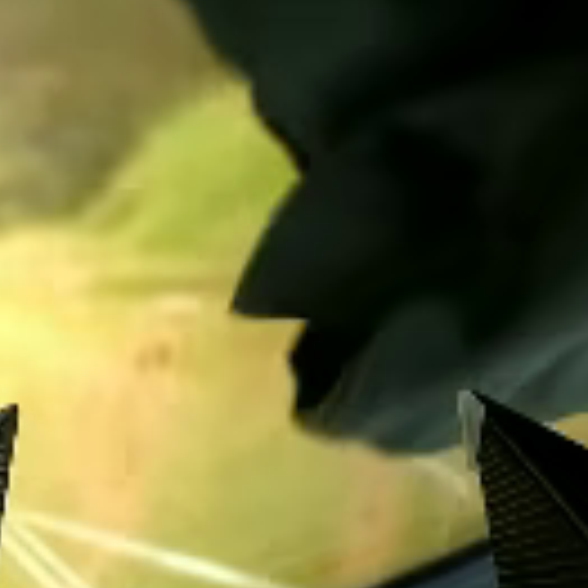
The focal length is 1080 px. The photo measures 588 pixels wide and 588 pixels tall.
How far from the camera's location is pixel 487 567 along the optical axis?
32.1cm

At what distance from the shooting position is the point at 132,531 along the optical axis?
0.847ft

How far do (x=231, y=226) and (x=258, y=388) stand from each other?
4.1cm

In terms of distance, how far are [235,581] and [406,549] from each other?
0.054 metres

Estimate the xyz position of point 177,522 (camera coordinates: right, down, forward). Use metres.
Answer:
(-0.028, 0.056, 0.263)

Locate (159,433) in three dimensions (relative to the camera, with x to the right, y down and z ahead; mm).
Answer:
(-32, 33, 257)

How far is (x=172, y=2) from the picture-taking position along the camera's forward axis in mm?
243

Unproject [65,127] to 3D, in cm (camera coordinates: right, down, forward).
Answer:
(-5.0, -3.6, 23.4)

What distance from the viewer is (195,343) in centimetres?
25.8

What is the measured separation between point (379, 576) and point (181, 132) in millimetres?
136

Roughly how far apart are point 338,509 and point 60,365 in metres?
0.089

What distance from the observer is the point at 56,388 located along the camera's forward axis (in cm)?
24.3

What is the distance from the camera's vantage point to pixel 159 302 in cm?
25.2

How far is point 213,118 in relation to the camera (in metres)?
0.253

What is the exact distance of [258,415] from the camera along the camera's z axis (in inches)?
10.59

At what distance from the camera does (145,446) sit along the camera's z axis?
25.6 centimetres

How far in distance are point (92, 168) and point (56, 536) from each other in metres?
0.086
